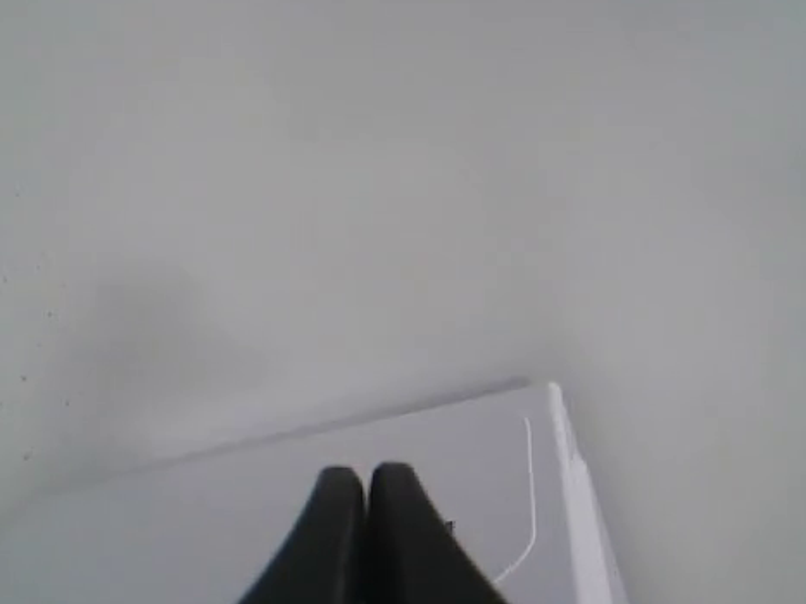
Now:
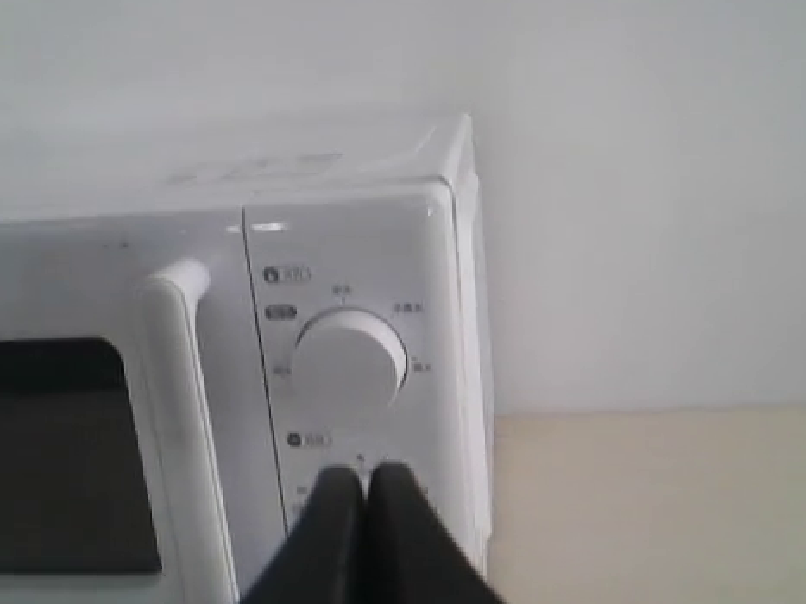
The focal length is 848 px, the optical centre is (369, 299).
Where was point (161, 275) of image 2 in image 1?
out of view
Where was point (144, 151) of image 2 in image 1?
[246, 486]
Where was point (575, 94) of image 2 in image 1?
[662, 339]
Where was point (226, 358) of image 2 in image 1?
out of view
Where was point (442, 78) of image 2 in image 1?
[522, 343]
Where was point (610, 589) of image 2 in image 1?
out of view
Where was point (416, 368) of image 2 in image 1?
out of view
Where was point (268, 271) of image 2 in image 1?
out of view
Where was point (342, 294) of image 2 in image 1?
out of view
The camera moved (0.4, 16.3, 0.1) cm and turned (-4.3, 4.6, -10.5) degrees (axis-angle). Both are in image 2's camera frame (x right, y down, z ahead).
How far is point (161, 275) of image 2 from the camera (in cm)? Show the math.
Match in image 1: out of view, so can't triangulate
Estimated depth ≈ 31.5 cm
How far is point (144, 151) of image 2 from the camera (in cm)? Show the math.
Match in image 1: (246, 486)
Lens distortion: small
Corrected for the turn = (246, 486) rotated by (4.3, -4.6, 10.5) degrees = (151, 391)
Parallax in y = 391 - 151 = 240 px
Pixels from centre = 391 - 299 = 92 px
Depth = (focal length × move down - pixels from centre × move ahead) / parallax = (848 × 16.3 - 92 × 0.1) / 240 = (13822.4 - 9.2) / 240 = 13813.2 / 240 = 57.6 cm
